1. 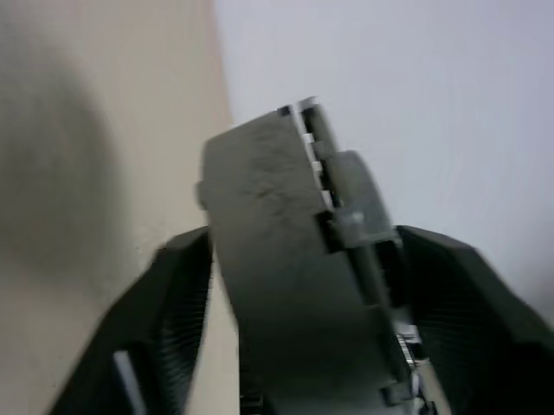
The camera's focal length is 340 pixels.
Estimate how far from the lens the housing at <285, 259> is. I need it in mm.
73 millimetres
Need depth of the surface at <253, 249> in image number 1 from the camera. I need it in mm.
75 millimetres
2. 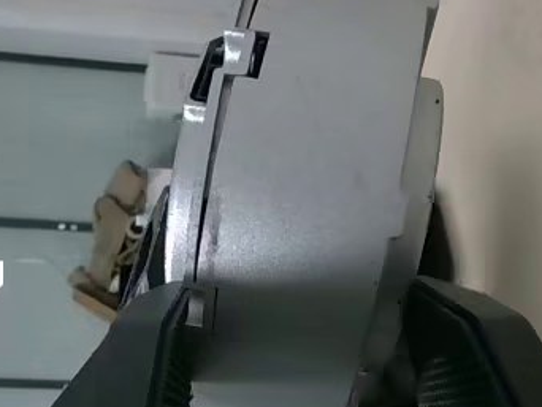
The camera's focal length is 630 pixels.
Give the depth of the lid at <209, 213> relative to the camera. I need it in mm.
88 millimetres
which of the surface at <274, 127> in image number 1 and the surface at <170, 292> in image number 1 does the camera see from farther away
the surface at <274, 127> in image number 1
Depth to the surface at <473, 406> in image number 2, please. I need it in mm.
72 millimetres
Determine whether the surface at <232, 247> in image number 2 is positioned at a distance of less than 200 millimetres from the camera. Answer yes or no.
yes
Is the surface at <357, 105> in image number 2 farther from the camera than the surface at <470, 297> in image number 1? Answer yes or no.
yes
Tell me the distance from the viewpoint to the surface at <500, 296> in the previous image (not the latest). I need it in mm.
64 millimetres
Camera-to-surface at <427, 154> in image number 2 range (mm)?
90 millimetres
